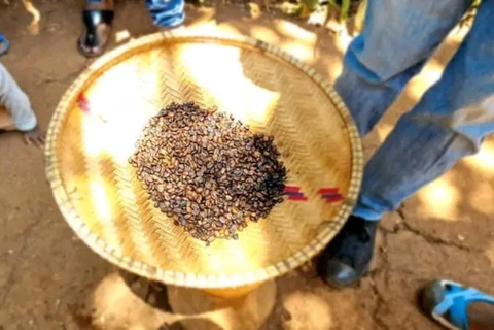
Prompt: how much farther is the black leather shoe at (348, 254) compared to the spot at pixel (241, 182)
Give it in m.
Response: Around 0.28m deeper.

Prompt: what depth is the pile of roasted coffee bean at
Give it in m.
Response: Depth: 1.58m.

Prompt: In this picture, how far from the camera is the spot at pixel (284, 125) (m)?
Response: It's roughly 1.65m from the lens.

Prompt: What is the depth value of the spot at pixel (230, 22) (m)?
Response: 2.31m.

